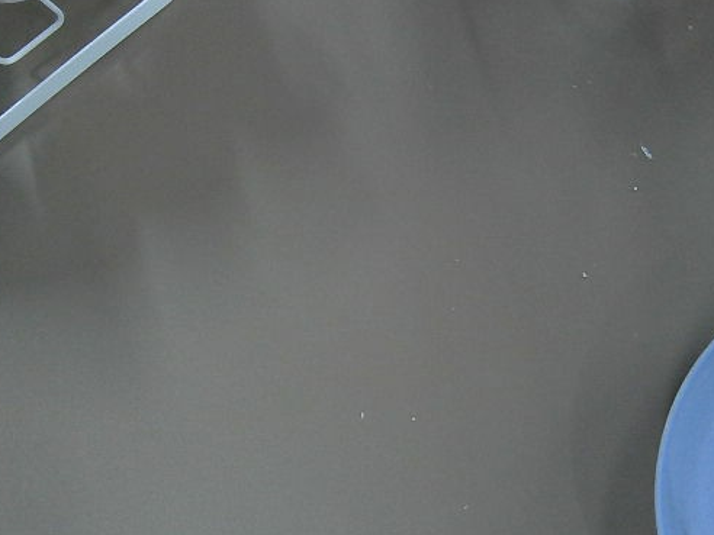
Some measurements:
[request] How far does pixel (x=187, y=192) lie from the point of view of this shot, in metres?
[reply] The camera is 0.374 metres from pixel (x=187, y=192).
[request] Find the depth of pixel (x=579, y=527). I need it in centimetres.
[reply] Around 33.7 centimetres.
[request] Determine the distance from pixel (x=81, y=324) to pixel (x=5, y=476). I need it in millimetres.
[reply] Best guess: 92 millimetres.
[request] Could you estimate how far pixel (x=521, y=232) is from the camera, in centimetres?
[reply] Approximately 35.4 centimetres.
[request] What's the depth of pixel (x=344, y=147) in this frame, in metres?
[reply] Depth: 0.368 metres.
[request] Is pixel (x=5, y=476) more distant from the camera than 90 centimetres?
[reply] No.
